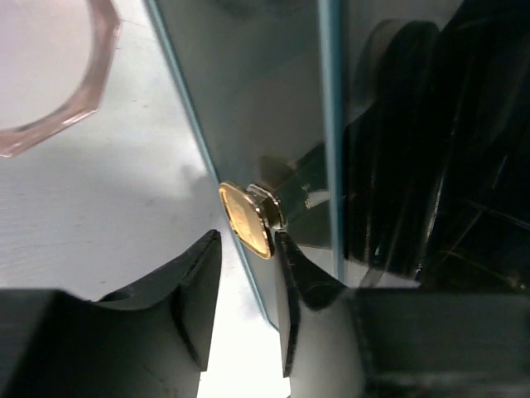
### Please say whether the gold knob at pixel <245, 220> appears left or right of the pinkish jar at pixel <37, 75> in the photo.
right

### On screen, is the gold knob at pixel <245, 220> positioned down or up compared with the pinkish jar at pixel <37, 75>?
down

